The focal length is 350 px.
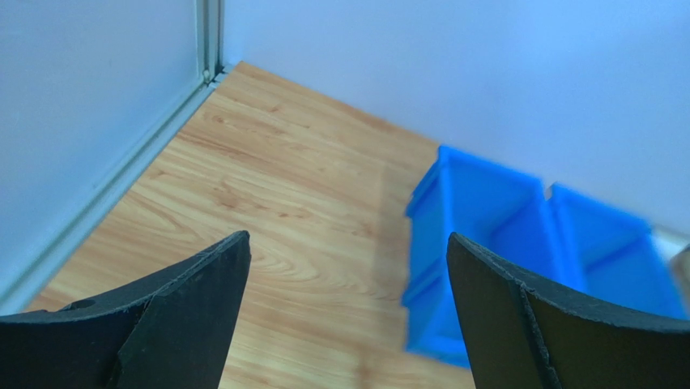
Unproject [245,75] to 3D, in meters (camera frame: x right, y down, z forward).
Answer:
(-0.170, -0.197, 0.564)

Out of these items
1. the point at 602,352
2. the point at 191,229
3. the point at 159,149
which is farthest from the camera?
the point at 159,149

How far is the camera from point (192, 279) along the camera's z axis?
94mm

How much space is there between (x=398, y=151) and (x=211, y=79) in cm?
33.7

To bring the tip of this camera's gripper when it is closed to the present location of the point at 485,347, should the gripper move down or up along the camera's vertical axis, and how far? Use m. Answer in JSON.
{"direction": "down", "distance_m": 0.028}

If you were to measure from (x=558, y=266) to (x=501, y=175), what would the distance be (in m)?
0.130

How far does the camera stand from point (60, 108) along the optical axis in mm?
341

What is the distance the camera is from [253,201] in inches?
17.32

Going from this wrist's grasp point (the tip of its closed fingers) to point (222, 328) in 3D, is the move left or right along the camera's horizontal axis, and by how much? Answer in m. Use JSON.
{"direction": "left", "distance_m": 0.042}

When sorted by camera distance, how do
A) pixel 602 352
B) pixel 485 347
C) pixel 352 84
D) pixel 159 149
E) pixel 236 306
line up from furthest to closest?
pixel 352 84, pixel 159 149, pixel 236 306, pixel 485 347, pixel 602 352

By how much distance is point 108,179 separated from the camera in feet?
1.377

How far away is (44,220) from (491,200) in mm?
538

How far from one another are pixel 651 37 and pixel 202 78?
0.641 m

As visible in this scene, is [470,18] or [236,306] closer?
[236,306]

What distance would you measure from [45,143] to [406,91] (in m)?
0.474

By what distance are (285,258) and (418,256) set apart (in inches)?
6.37

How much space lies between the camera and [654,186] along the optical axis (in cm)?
59.2

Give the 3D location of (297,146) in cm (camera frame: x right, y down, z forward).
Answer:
(-7.8, -7.6, 51.5)

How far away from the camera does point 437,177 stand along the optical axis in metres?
0.438

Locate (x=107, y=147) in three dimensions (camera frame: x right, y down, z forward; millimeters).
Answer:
(-301, -62, 428)

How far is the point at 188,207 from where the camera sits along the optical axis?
0.407 m

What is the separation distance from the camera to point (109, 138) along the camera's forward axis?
428mm

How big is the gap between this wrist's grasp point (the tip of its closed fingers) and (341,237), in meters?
0.304

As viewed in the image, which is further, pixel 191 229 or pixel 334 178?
pixel 334 178

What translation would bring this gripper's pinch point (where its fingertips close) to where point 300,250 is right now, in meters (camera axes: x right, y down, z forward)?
(-0.059, 0.045, 0.274)

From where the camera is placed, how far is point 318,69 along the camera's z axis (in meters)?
0.589

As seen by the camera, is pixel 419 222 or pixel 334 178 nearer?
pixel 419 222
